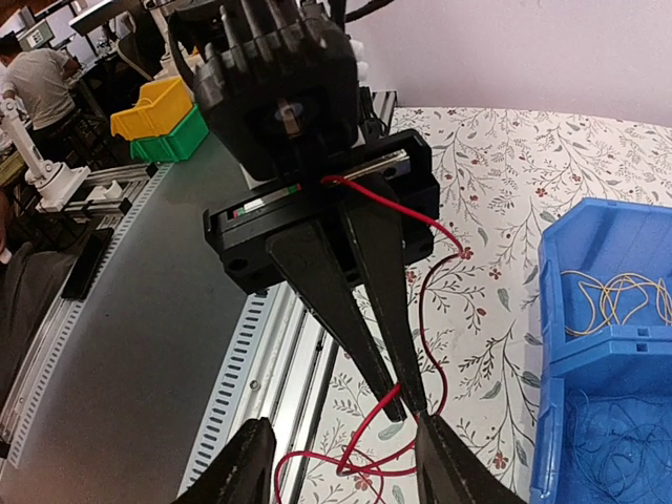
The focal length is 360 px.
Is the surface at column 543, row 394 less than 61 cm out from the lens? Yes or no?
yes

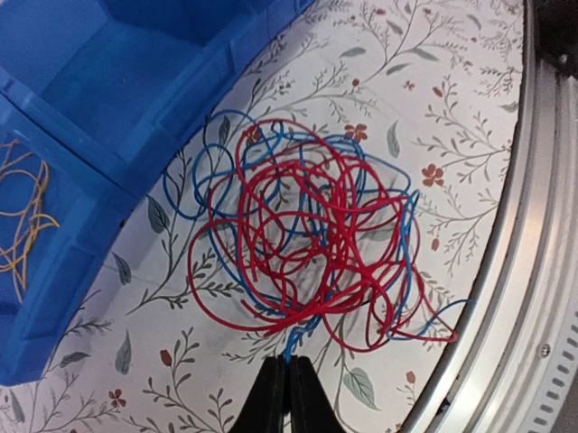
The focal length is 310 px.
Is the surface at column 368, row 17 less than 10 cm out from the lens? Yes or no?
no

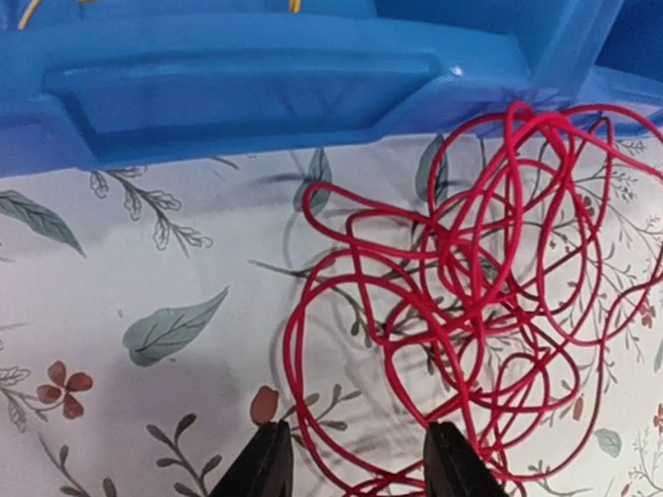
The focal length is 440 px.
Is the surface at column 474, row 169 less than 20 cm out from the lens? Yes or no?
yes

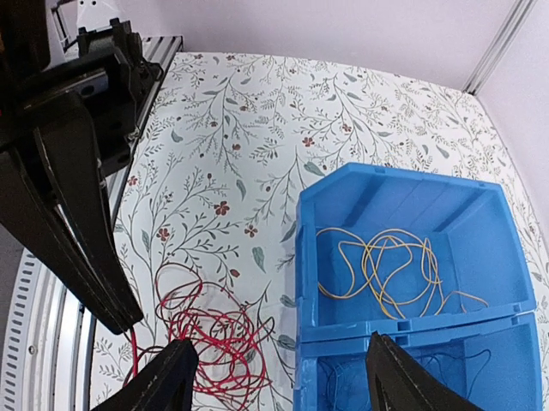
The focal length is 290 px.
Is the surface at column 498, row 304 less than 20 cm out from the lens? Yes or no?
no

